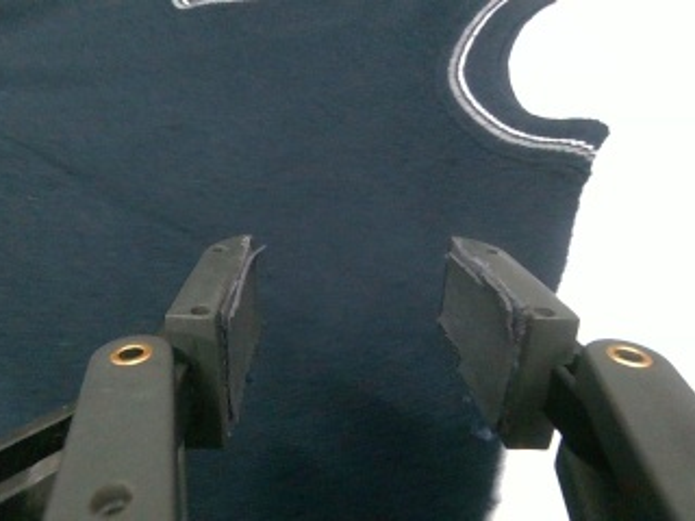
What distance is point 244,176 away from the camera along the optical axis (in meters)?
0.19

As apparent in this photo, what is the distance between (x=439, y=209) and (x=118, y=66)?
0.20 meters

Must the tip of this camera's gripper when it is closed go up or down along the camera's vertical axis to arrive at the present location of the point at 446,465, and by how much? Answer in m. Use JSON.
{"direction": "down", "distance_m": 0.053}

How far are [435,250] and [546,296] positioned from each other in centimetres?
8.7

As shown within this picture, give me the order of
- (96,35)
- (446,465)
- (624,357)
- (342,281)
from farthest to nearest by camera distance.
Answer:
(96,35)
(342,281)
(446,465)
(624,357)

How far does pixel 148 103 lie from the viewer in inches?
8.89

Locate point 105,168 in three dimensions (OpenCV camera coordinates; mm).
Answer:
(-104, -40, 194)

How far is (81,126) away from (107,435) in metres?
0.20

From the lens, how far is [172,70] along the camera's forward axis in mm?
247

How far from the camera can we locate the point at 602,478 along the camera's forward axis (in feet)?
0.22

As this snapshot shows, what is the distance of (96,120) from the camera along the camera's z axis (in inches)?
8.49

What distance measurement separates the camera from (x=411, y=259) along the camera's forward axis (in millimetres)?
167

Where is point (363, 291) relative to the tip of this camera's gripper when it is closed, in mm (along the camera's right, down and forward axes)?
(5, 4, 49)

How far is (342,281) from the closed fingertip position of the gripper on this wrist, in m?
0.05

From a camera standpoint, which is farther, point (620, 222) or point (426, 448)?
point (620, 222)

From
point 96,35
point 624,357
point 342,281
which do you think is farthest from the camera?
point 96,35

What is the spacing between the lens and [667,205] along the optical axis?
0.18 meters

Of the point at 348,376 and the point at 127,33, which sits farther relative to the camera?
the point at 127,33

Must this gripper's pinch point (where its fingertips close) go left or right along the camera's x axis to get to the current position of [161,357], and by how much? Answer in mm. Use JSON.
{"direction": "left", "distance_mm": 28}

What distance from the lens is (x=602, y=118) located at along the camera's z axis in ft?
0.71

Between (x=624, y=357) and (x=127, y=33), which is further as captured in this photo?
(x=127, y=33)

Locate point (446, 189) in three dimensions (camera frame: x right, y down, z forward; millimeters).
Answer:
(38, -27, 186)

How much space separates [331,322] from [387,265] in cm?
2.8

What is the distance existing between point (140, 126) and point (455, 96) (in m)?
0.15

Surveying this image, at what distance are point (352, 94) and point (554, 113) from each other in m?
0.09

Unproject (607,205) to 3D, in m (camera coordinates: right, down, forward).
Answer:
(0.095, -0.020, 0.180)

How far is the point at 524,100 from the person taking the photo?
0.737 feet
